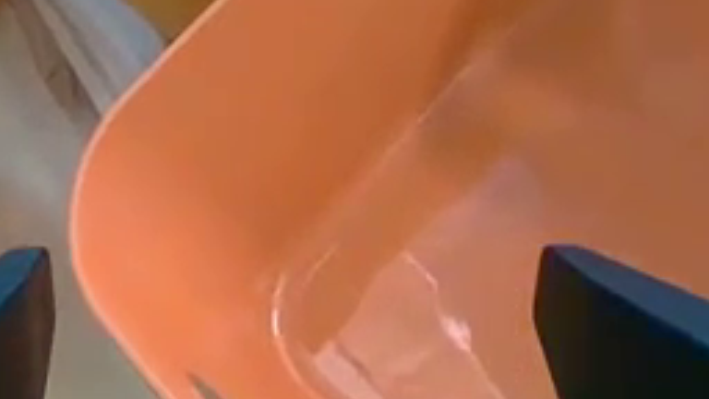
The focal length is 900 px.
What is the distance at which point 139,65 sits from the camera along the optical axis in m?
0.414

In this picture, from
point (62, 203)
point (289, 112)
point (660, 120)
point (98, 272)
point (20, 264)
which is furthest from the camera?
point (62, 203)

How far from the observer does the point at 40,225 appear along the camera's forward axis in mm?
388

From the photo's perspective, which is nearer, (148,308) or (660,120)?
(148,308)

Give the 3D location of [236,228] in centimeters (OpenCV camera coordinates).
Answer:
(-4.2, 1.0, 31.3)

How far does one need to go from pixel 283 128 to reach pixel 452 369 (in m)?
0.100

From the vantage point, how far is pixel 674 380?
85mm

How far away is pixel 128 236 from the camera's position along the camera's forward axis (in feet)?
0.858

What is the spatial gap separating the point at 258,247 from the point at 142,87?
0.094 m

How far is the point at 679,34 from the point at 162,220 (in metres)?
0.207

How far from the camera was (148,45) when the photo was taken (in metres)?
0.418

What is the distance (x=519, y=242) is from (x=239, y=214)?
10.1 cm

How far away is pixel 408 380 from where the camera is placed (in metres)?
0.321

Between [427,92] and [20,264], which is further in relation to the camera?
[427,92]

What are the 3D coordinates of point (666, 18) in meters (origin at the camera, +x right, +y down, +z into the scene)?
(0.117, -0.070, 0.357)

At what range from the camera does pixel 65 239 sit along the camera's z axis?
1.253 feet

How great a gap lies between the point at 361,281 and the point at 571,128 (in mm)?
97

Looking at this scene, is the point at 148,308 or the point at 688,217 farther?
the point at 688,217

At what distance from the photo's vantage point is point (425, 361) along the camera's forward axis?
0.323m

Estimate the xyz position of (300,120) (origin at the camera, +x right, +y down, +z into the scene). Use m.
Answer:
(-0.019, -0.027, 0.311)

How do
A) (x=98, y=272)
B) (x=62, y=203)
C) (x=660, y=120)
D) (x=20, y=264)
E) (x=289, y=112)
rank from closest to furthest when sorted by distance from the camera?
(x=20, y=264), (x=98, y=272), (x=289, y=112), (x=660, y=120), (x=62, y=203)

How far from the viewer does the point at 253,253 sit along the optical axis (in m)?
0.327

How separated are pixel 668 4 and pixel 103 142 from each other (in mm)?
227
